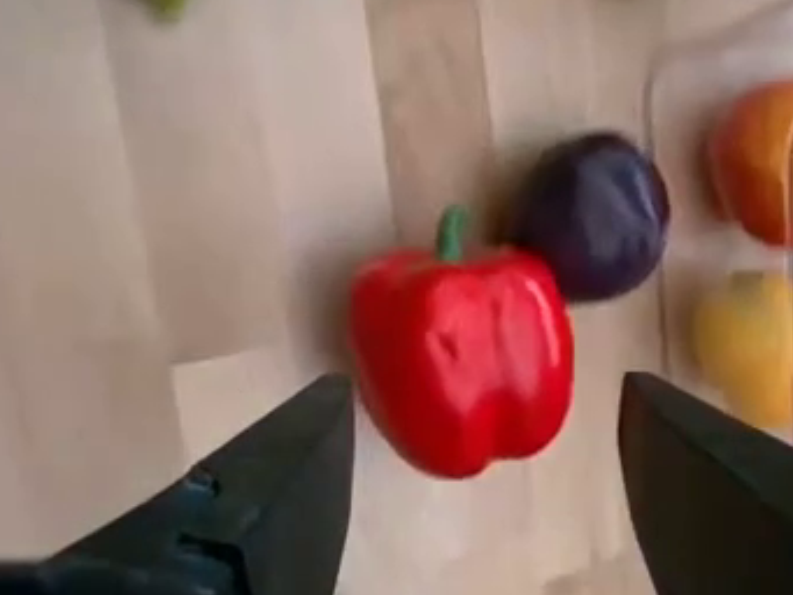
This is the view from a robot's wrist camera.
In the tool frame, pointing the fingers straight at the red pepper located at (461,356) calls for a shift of 0.1 inches to the right and 1.9 inches down.
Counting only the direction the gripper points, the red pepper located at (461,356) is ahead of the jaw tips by 4.8 inches.
